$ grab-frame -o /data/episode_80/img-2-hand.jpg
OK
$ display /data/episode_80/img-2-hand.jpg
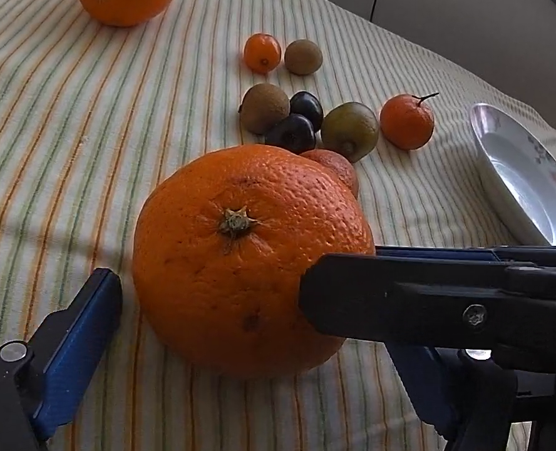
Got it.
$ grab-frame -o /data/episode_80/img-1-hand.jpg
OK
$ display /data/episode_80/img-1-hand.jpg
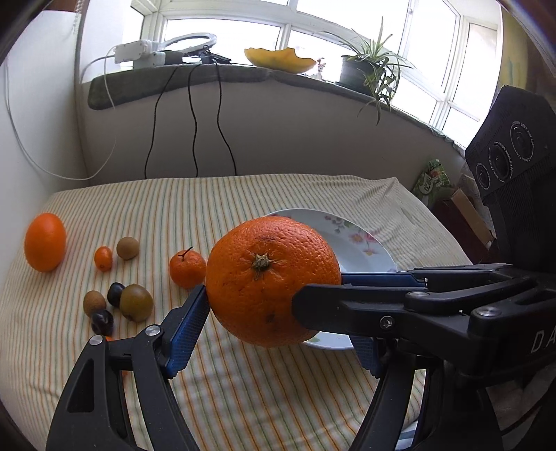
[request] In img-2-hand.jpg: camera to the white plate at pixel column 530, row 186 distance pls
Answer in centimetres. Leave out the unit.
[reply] 30.3
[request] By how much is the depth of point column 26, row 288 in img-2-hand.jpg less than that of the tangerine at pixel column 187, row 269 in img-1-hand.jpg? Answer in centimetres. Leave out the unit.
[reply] 7.4
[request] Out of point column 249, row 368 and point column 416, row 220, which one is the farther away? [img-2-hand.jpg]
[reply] point column 416, row 220
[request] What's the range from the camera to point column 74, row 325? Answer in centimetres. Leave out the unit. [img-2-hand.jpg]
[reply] 8.3
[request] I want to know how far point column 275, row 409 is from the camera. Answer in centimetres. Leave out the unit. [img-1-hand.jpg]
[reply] 12.2
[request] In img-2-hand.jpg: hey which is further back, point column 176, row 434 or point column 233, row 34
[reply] point column 233, row 34
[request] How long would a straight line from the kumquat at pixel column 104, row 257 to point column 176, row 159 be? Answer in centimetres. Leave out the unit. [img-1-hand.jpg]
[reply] 33.3
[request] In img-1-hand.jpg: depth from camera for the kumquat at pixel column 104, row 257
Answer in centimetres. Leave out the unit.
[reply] 17.5
